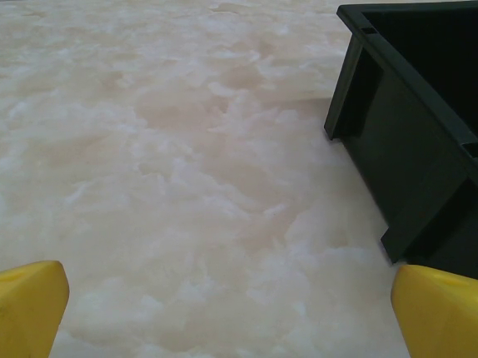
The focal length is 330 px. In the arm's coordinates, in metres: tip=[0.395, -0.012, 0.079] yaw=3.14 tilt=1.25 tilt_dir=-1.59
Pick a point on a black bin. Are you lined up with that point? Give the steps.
Black bin: pixel (412, 116)
Going straight down, the gripper lands at: (222, 349)
Gap right in the image ≈ 0.082 m
Gap up in the image ≈ 0.076 m
Image right, in the arm's axes = (cos(yaw), sin(yaw)) = (cos(3.14), sin(3.14)) = (-1.000, 0.002)
Image up, in the arm's axes = (-sin(yaw), cos(yaw)) = (-0.002, -1.000)
Move = gap right * image right + gap up * image up = 0.082 * (-1.000, 0.002) + 0.076 * (-0.002, -1.000) = (-0.082, -0.076) m
New position = tip + move = (0.395, -0.012) + (-0.082, -0.076) = (0.313, -0.088) m
Distance to move = sqrt((-0.082)^2 + (-0.076)^2) = 0.112 m
Lined up (within 0.02 m)? 0.112 >= 0.02, so no
